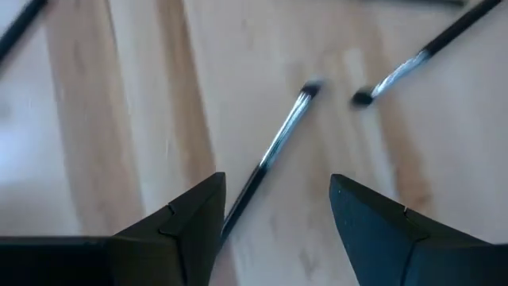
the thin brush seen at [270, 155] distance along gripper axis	1 inch
